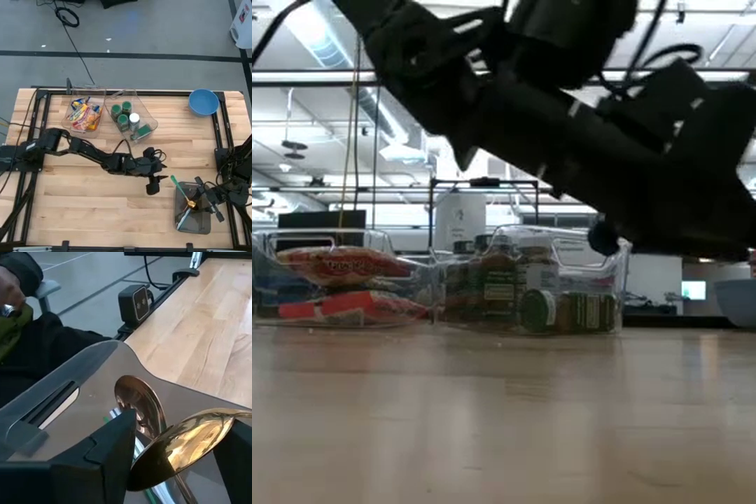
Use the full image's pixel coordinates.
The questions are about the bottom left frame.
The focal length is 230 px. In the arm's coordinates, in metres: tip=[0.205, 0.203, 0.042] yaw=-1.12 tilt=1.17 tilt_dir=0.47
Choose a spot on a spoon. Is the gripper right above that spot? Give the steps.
Spoon: at (196, 434)
Spot straight below the gripper: (174, 478)
Gap right in the picture ≈ 0.007 m
Gap up in the picture ≈ -0.016 m (as if seen from straight overhead; perspective puts the point's pixel above the landing spot)
Picture right, in the arm's axes = (cos(yaw), sin(yaw)) = (cos(-1.12), sin(-1.12)) = (0.436, -0.900)
Picture up, in the arm's axes = (-sin(yaw), cos(yaw)) = (0.900, 0.436)
Move = gap right * picture right + gap up * picture up = 0.007 * (0.436, -0.900) + (-0.016) * (0.900, 0.436) = (-0.011, -0.013) m
New position = tip + move = (0.205, 0.203) + (-0.011, -0.013) = (0.194, 0.190) m
Length of the move = sqrt((-0.011)^2 + (-0.013)^2) = 0.017 m
Lined up (within 0.02 m)? 0.017 < 0.02, so yes
